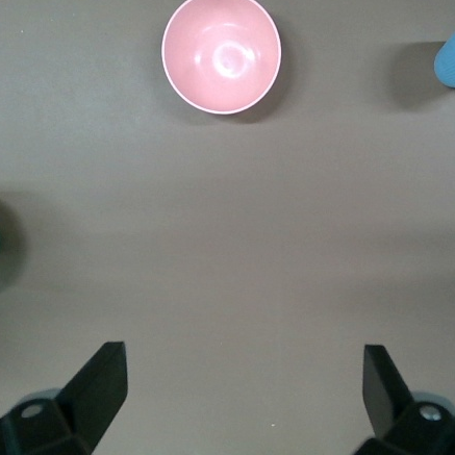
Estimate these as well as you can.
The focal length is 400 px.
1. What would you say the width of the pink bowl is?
0.135 m
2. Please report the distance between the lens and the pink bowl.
0.487 m
